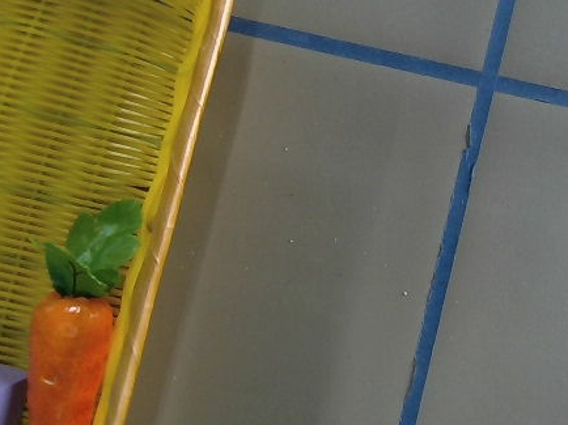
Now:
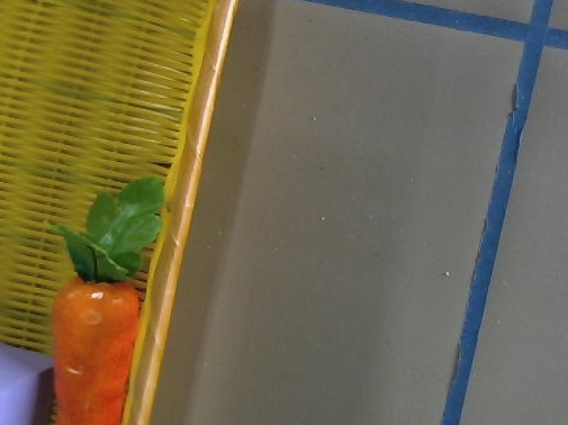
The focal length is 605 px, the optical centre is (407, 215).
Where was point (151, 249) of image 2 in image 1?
[126, 267]
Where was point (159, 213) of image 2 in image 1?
[136, 233]
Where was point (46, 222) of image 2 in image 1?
[24, 241]
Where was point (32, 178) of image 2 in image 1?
[12, 198]
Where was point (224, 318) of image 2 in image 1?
[194, 334]
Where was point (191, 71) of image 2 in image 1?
[172, 102]
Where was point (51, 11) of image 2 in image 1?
[40, 42]
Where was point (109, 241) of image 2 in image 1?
[87, 258]
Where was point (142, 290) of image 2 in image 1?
[115, 306]
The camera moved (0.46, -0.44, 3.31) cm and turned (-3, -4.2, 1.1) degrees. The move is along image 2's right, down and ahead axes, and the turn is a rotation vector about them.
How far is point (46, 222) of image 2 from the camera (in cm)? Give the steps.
In image 1: (24, 241)
Lens distortion: small
Without the rotation = (24, 241) rotated by (3, 4.2, -1.1) degrees = (84, 215)
Shift in x = 84 - 46 = 38 px
Pixels from centre = 84 - 407 = -323 px
Depth = (focal length * move right - pixels from centre * move ahead) / shift = (605 * 0.46 - (-323) * 3.31) / 38 = (278.3 - (-1069.13)) / 38 = 1347.43 / 38 = 35.5 cm
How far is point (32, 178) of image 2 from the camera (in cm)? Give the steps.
In image 1: (12, 198)
Lens distortion: small
Without the rotation = (12, 198) rotated by (3, 4.2, -1.1) degrees = (71, 175)
Shift in x = 71 - 32 = 39 px
Pixels from centre = 71 - 407 = -336 px
Depth = (focal length * move right - pixels from centre * move ahead) / shift = (605 * 0.46 - (-336) * 3.31) / 39 = (278.3 - (-1112.16)) / 39 = 1390.46 / 39 = 35.7 cm
